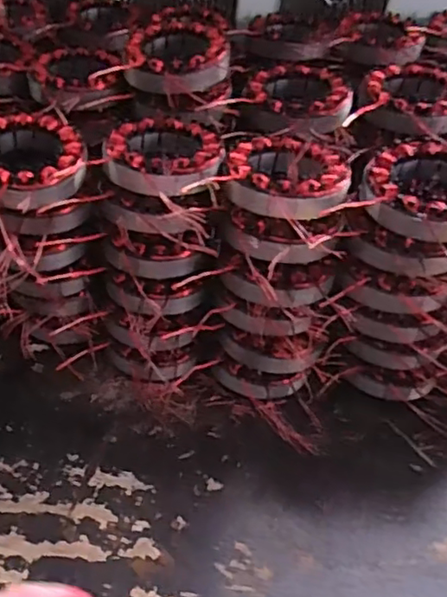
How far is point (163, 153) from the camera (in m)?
0.433
